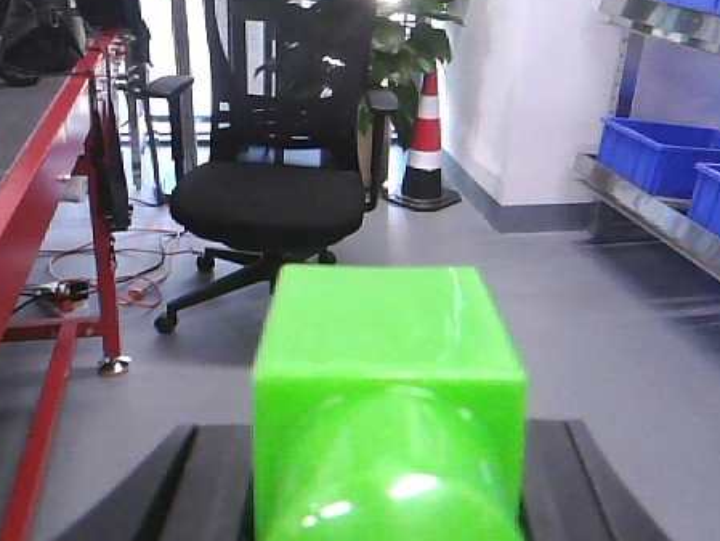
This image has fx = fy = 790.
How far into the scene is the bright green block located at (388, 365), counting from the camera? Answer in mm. 91mm
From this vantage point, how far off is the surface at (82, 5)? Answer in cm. 207.2cm
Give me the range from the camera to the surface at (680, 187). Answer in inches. 92.5in
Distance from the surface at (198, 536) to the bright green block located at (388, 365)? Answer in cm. 2.9cm
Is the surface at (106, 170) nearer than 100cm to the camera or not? No
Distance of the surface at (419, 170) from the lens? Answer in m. 3.007m
